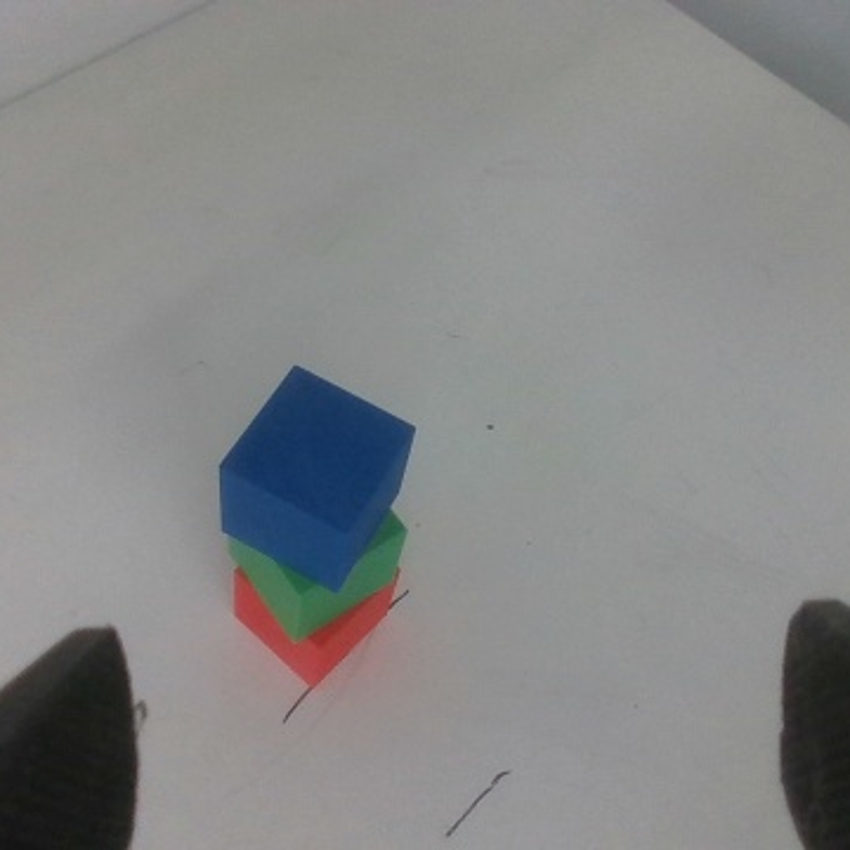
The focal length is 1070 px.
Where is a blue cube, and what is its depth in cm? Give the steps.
Position in the image: (312, 468)
Edge pixels: (269, 554), (353, 396)
Apparent size = sqrt((353 - 269)^2 + (554 - 396)^2) = 179 px
Real size ≈ 6.7 cm
Distance = focal length * real size / apparent size = 1070 * 6.7 / 179 = 40.1 cm
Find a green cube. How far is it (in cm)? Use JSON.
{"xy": [301, 600], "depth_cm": 40.8}
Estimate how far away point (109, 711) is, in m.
0.111
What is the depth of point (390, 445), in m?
0.379
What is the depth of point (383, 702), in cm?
48.6
